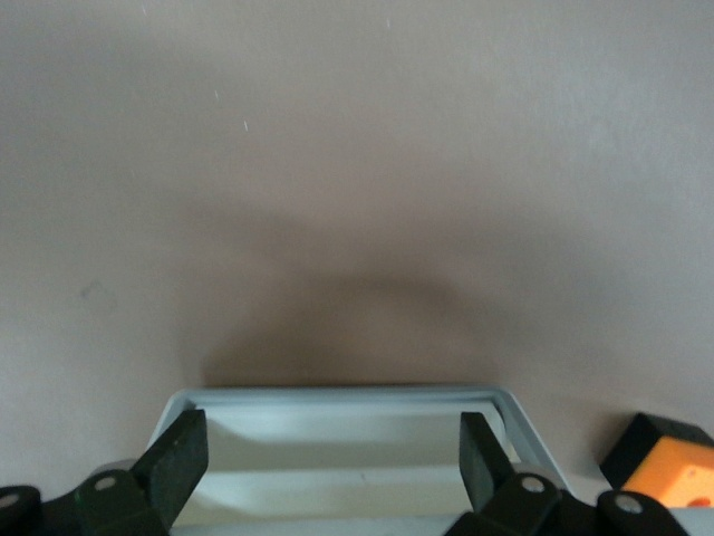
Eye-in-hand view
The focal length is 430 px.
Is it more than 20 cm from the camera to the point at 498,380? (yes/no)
yes
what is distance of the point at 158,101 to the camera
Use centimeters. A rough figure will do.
27 cm
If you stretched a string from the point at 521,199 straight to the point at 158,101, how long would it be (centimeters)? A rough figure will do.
25 cm
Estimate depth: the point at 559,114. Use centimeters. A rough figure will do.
29 cm
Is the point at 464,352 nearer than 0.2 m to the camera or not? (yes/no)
no
